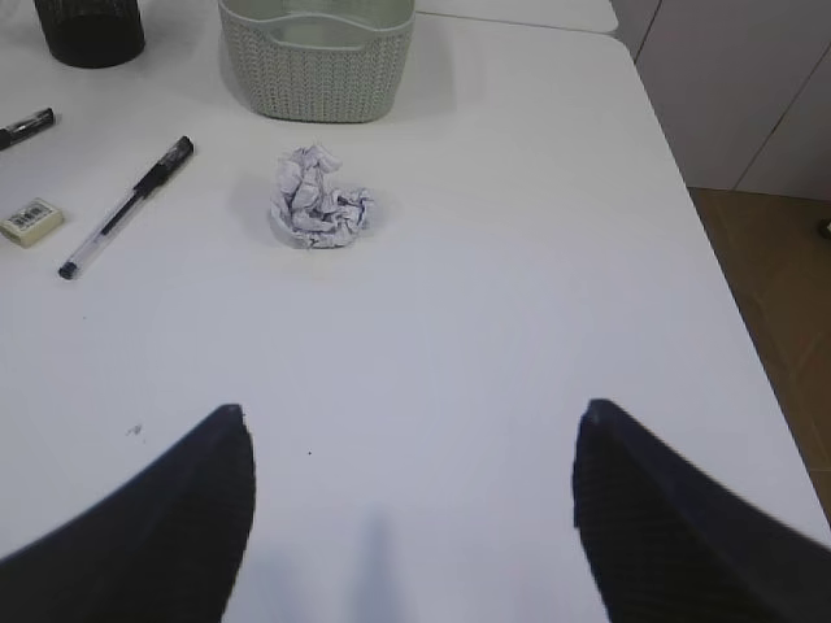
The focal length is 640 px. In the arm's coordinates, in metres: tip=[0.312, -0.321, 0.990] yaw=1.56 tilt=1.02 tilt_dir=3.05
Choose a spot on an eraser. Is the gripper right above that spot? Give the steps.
Eraser: pixel (30, 223)
Where the gripper would land: (345, 598)
Error right in the picture ≈ -0.211 m
Error up in the picture ≈ 0.226 m
Picture right, in the arm's axes = (cos(yaw), sin(yaw)) = (cos(1.56), sin(1.56)) = (0.011, 1.000)
Picture up, in the arm's axes = (-sin(yaw), cos(yaw)) = (-1.000, 0.011)
Move = error right × picture right + error up × picture up = -0.211 × (0.011, 1.000) + 0.226 × (-1.000, 0.011) = (-0.228, -0.209) m
New position = tip + move = (0.312, -0.321) + (-0.228, -0.209) = (0.084, -0.530) m
Length of the move = √((-0.228)² + (-0.209)²) = 0.309 m
Lined up (within 0.02 m)? 0.309 ≥ 0.02, so no
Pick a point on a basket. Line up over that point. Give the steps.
Basket: pixel (309, 59)
Where the gripper would land: (345, 598)
Error right in the picture ≈ -0.042 m
Error up in the picture ≈ 0.362 m
Picture right, in the arm's axes = (cos(yaw), sin(yaw)) = (cos(1.56), sin(1.56)) = (0.011, 1.000)
Picture up, in the arm's axes = (-sin(yaw), cos(yaw)) = (-1.000, 0.011)
Move = error right × picture right + error up × picture up = -0.042 × (0.011, 1.000) + 0.362 × (-1.000, 0.011) = (-0.362, -0.038) m
New position = tip + move = (0.312, -0.321) + (-0.362, -0.038) = (-0.050, -0.359) m
Length of the move = √((-0.362)² + (-0.038)²) = 0.364 m
Lined up before moving (within 0.02 m)? 0.364 ≥ 0.02, so no
